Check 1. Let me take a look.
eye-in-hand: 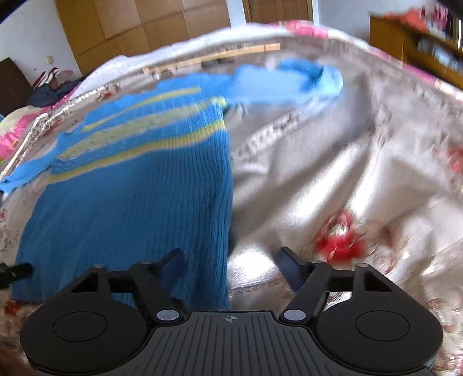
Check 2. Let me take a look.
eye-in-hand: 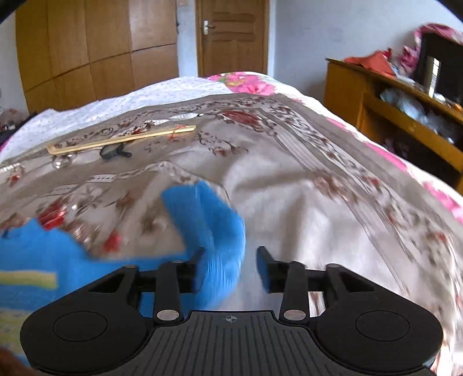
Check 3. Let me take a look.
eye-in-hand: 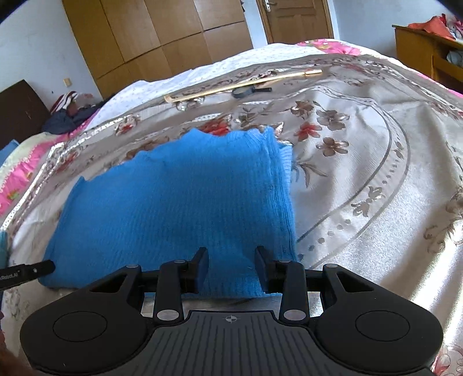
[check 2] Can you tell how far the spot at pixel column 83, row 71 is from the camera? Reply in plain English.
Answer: The camera sees the spot at pixel column 83, row 71 at a depth of 1372 millimeters.
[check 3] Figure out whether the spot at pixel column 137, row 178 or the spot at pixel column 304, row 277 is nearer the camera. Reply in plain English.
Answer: Of the spot at pixel column 304, row 277 and the spot at pixel column 137, row 178, the camera is closer to the spot at pixel column 304, row 277.
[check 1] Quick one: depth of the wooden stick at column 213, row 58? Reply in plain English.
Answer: The camera is separated from the wooden stick at column 213, row 58 by 551 millimeters.
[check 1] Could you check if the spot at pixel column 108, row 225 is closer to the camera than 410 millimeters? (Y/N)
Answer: Y
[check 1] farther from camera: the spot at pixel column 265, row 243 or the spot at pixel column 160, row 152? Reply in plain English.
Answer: In terms of distance to the camera, between the spot at pixel column 265, row 243 and the spot at pixel column 160, row 152 the larger belongs to the spot at pixel column 160, row 152.
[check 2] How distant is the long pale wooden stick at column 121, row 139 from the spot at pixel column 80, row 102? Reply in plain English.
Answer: A straight line from the spot at pixel column 80, row 102 to the long pale wooden stick at column 121, row 139 would be 1782 millimeters long.
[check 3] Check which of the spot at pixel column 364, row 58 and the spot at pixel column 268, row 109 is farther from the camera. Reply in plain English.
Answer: Of the spot at pixel column 364, row 58 and the spot at pixel column 268, row 109, the one sitting further away is the spot at pixel column 364, row 58.
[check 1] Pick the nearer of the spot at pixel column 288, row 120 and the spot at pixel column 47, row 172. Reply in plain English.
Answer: Between the spot at pixel column 288, row 120 and the spot at pixel column 47, row 172, the lens is nearest to the spot at pixel column 288, row 120.
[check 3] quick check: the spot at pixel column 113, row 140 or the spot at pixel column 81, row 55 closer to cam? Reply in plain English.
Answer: Of the spot at pixel column 113, row 140 and the spot at pixel column 81, row 55, the shallower in depth is the spot at pixel column 113, row 140.
